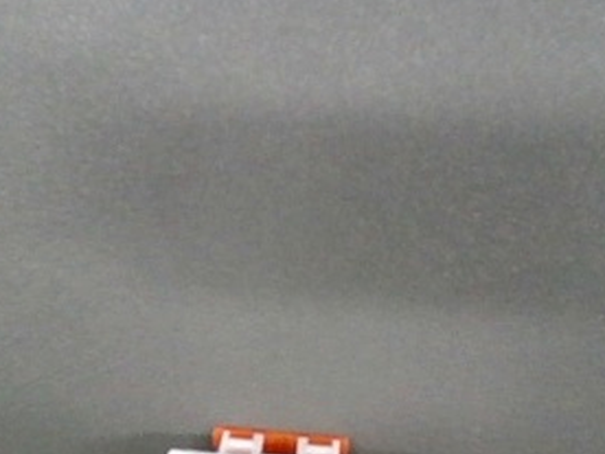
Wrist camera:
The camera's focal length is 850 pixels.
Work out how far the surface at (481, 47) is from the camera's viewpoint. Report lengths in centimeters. It's roughly 12.9 cm from the lens.
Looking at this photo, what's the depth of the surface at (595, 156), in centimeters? 13.2 cm or so.
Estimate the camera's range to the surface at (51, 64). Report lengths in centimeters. I'd estimate 13.2 cm.
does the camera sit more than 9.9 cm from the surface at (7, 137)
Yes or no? Yes
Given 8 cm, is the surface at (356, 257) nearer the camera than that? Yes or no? No
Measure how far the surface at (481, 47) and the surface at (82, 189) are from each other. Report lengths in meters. About 0.066 m apart.
